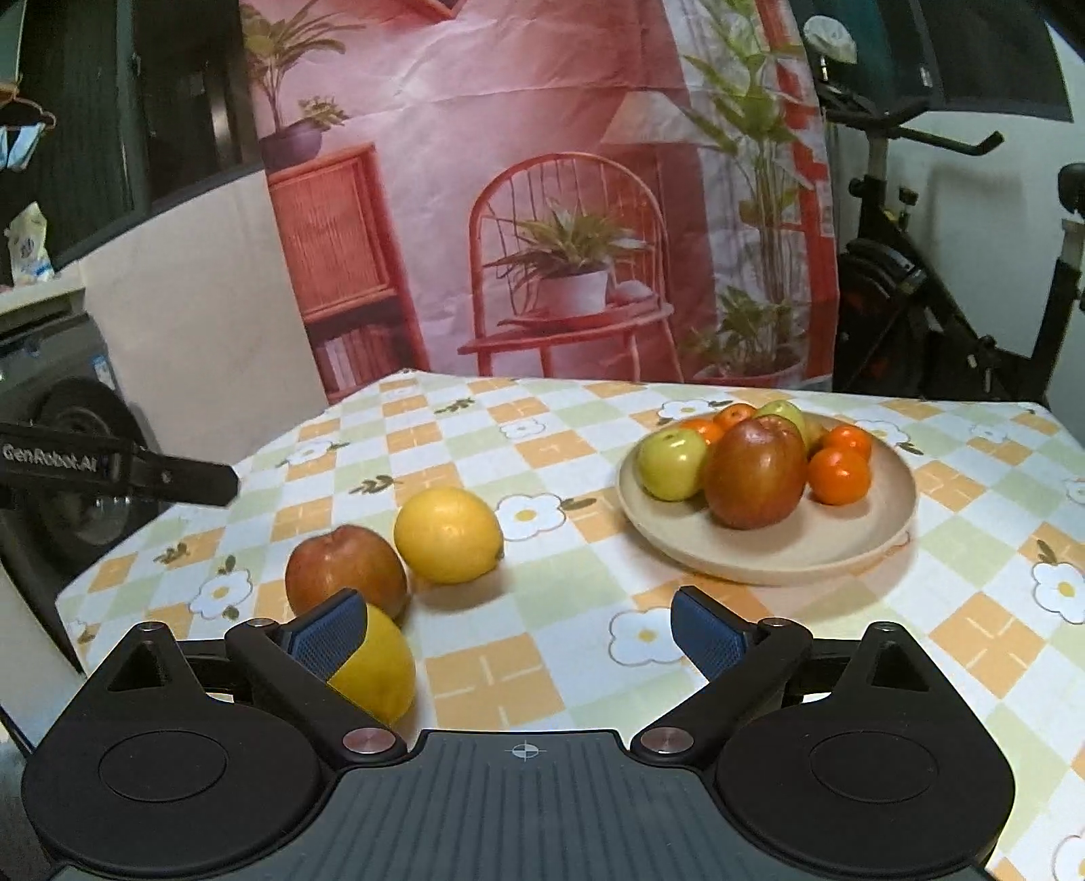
Pulling a blind down over this picture from the top, which disappears first: the lemon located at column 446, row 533 or the yellow citrus fruit located at column 374, row 677?
[a] the yellow citrus fruit
[b] the lemon

b

Taking image rows numbered from the top, is the row of the yellow citrus fruit located at column 374, row 677 minus the row of the lemon positive or negative?
[a] positive
[b] negative

a

To set a sponge in the opposite half of the image from the part of the beige plate located at column 819, row 543, should the robot put it in the left or right half?
[a] left
[b] right

a

Suppose the picture is rotated 270 degrees counterclockwise. Is the beige plate located at column 819, row 543 then in the top or bottom half?
[a] bottom
[b] top

a

